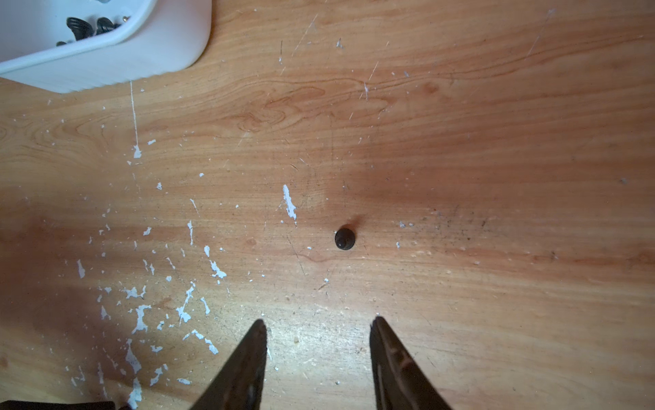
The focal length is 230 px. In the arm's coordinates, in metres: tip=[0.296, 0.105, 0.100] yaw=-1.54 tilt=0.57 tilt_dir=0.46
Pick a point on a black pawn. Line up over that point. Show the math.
Black pawn: pixel (344, 238)
Going straight down, the gripper lands at: (350, 274)
Offset right in the picture: about -0.002 m
Offset up in the picture: about 0.028 m
Picture right, in the arm's axes = (cos(yaw), sin(yaw)) = (cos(-1.54), sin(-1.54)) = (0.031, -1.000)
Picture up, in the arm's axes = (-sin(yaw), cos(yaw)) = (1.000, 0.031)
Move = offset right * picture right + offset up * picture up = -0.002 * (0.031, -1.000) + 0.028 * (1.000, 0.031) = (0.028, 0.003) m
Target = tip + move = (0.296, 0.105) + (0.028, 0.003) = (0.324, 0.108) m
Length of the move = sqrt(0.028^2 + 0.003^2) = 0.028 m
Already lined up (within 0.02 m)? 0.028 >= 0.02, so no
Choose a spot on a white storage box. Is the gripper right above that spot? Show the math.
White storage box: pixel (158, 43)
Going straight down, the gripper lands at: (350, 274)
Offset right in the picture: about -0.144 m
Offset up in the picture: about 0.167 m
Picture right, in the arm's axes = (cos(yaw), sin(yaw)) = (cos(-1.54), sin(-1.54)) = (0.031, -1.000)
Picture up, in the arm's axes = (-sin(yaw), cos(yaw)) = (1.000, 0.031)
Move = offset right * picture right + offset up * picture up = -0.144 * (0.031, -1.000) + 0.167 * (1.000, 0.031) = (0.163, 0.149) m
Target = tip + move = (0.296, 0.105) + (0.163, 0.149) = (0.459, 0.254) m
Length of the move = sqrt(0.163^2 + 0.149^2) = 0.221 m
Lined up (within 0.02 m)? 0.221 >= 0.02, so no
